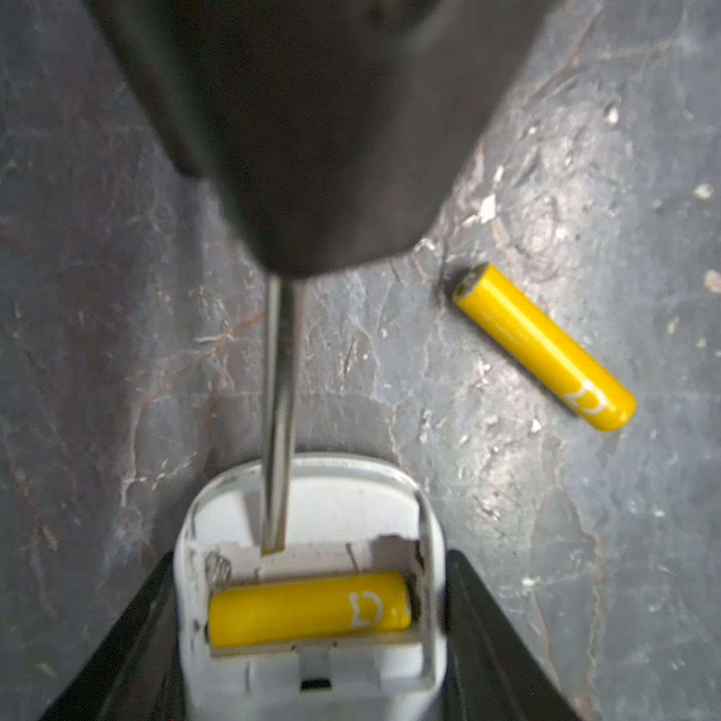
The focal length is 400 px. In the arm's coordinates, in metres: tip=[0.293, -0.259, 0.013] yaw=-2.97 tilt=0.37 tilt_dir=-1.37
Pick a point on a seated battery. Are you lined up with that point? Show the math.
Seated battery: at (307, 608)
Going straight down, the gripper lands at: (311, 581)
Gap right in the picture ≈ -0.001 m
Gap up in the picture ≈ 0.001 m
Picture right, in the arm's axes = (cos(yaw), sin(yaw)) = (cos(-2.97), sin(-2.97)) = (-0.985, -0.171)
Picture up, in the arm's axes = (-sin(yaw), cos(yaw)) = (0.171, -0.985)
Move = gap right × picture right + gap up × picture up = -0.001 × (-0.985, -0.171) + 0.001 × (0.171, -0.985) = (0.001, -0.001) m
Goal = tip + move = (0.293, -0.259) + (0.001, -0.001) = (0.294, -0.260) m
Length of the move = √(0.001² + (-0.001)²) = 0.001 m
Lined up (within 0.02 m)? 0.001 < 0.02, so yes
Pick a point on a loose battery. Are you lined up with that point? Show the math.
Loose battery: at (542, 345)
Going straight down, the gripper lands at: (311, 581)
Gap right in the picture ≈ 0.049 m
Gap up in the picture ≈ 0.051 m
Picture right, in the arm's axes = (cos(yaw), sin(yaw)) = (cos(-2.97), sin(-2.97)) = (-0.985, -0.171)
Picture up, in the arm's axes = (-sin(yaw), cos(yaw)) = (0.171, -0.985)
Move = gap right × picture right + gap up × picture up = 0.049 × (-0.985, -0.171) + 0.051 × (0.171, -0.985) = (-0.040, -0.059) m
Goal = tip + move = (0.293, -0.259) + (-0.040, -0.059) = (0.253, -0.318) m
Length of the move = √((-0.040)² + (-0.059)²) = 0.071 m
Lined up (within 0.02 m)? 0.071 ≥ 0.02, so no
